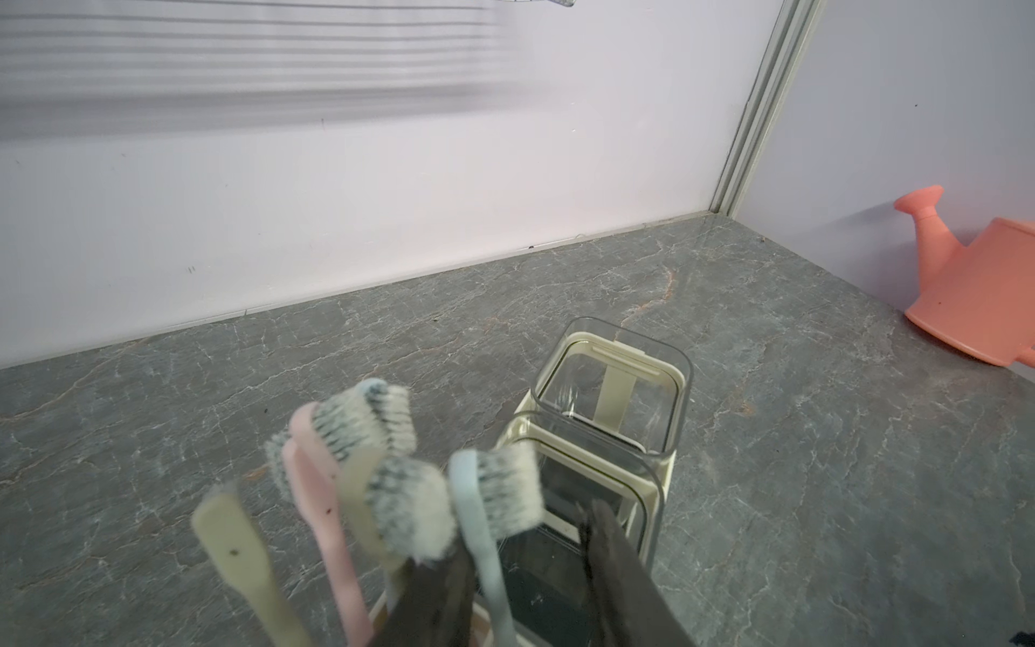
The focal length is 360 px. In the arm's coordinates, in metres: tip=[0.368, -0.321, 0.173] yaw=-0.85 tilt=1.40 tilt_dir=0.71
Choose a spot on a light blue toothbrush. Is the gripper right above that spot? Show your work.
Light blue toothbrush: pixel (475, 521)
Where the gripper would land: (522, 524)
Gap right in the picture: about -0.011 m
Gap up in the picture: about -0.011 m
Picture right, in the arm's axes = (cos(yaw), sin(yaw)) = (cos(-0.85), sin(-0.85)) = (0.660, -0.751)
Picture up, in the arm's axes = (-sin(yaw), cos(yaw)) = (0.751, 0.660)
Move = gap right * picture right + gap up * picture up = -0.011 * (0.660, -0.751) + (-0.011) * (0.751, 0.660) = (-0.016, 0.001) m
New position = tip + move = (0.368, -0.321) + (-0.016, 0.001) = (0.352, -0.320) m
Length of the move = sqrt((-0.016)^2 + 0.001^2) = 0.016 m
Lined up (within 0.02 m)? 0.016 < 0.02, so yes
